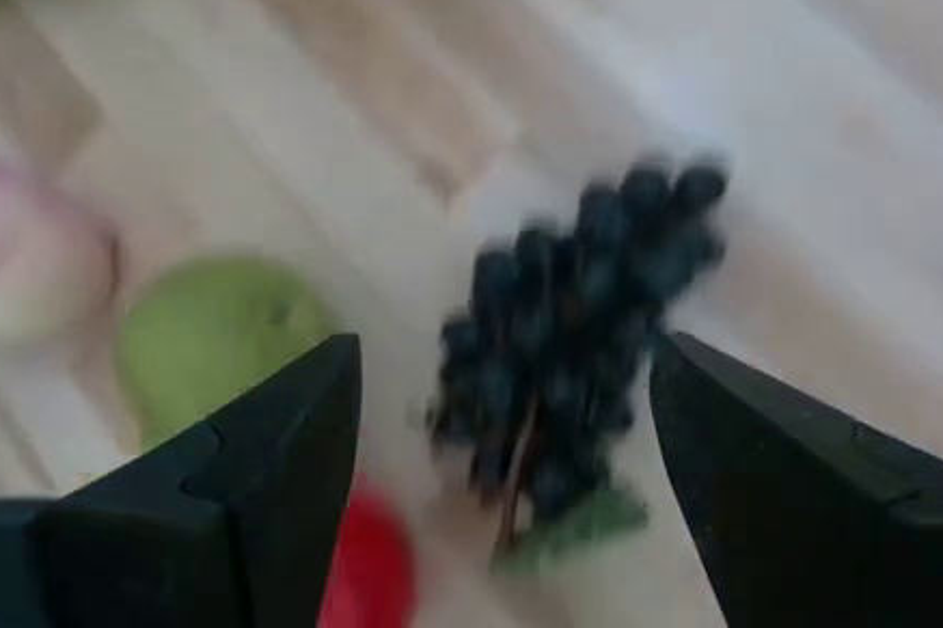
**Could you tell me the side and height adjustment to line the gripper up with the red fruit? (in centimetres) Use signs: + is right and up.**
[-3.4, -12.4]

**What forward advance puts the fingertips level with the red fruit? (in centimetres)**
7.2

